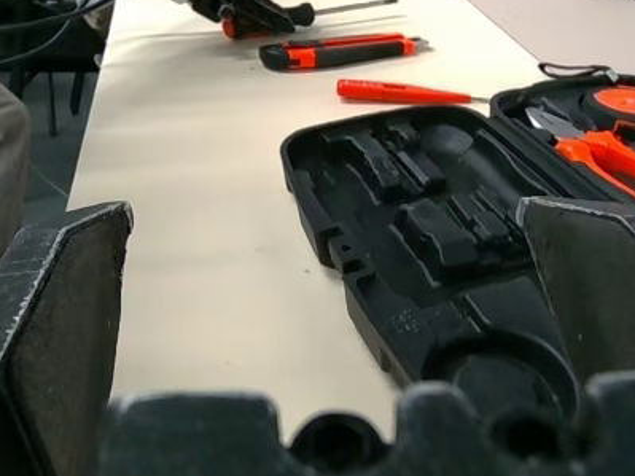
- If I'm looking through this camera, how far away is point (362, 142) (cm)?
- 39.7 cm.
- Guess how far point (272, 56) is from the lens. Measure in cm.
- 53.1 cm.
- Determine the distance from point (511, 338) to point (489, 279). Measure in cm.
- 4.8 cm.
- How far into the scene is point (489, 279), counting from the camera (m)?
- 0.314 m.
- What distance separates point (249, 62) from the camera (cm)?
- 56.4 cm.
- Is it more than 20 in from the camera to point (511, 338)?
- No.
